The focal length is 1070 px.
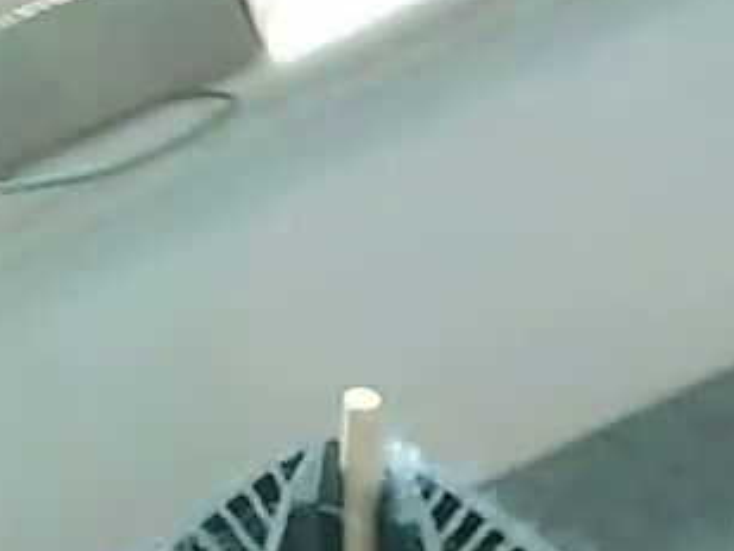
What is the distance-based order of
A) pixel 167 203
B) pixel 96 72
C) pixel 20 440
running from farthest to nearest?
pixel 20 440, pixel 167 203, pixel 96 72

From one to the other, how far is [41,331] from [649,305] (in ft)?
0.960

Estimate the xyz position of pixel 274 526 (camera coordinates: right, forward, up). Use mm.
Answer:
(-10, 114, -26)

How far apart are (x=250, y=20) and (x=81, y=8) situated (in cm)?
6.0

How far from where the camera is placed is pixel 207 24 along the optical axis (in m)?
0.399

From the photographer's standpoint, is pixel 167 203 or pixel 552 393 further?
pixel 552 393

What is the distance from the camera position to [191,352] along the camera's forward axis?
1.677 ft

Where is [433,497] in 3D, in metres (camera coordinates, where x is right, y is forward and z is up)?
(0.007, 0.119, -0.025)

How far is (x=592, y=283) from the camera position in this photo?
0.523 meters

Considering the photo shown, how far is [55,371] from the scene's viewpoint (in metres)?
0.507

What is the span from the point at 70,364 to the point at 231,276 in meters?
0.087

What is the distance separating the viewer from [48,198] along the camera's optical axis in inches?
16.87

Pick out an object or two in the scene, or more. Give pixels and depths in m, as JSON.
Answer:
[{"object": "cardboard box", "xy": [34, 84], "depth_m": 0.408}]

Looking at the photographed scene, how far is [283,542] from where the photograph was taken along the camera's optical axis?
0.112m

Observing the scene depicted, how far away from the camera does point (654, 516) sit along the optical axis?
0.514m

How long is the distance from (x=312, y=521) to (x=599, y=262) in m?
0.418

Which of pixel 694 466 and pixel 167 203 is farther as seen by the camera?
pixel 694 466

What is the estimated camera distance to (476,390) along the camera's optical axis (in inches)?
21.55
